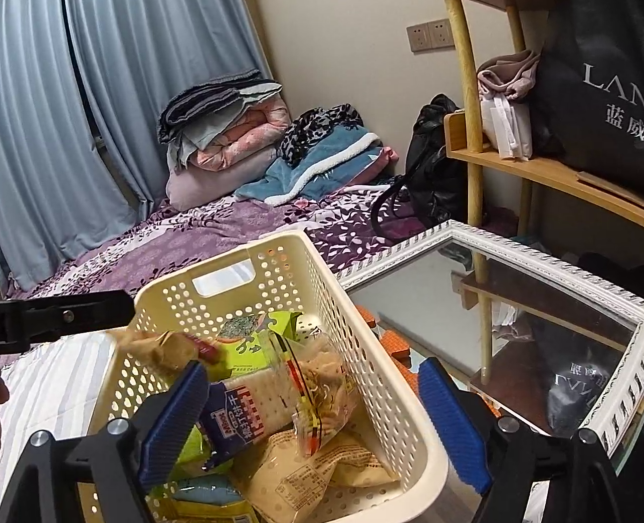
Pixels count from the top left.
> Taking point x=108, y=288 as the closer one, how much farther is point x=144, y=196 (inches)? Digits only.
20.6
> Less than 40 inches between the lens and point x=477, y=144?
Yes
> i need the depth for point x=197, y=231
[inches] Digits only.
40.5
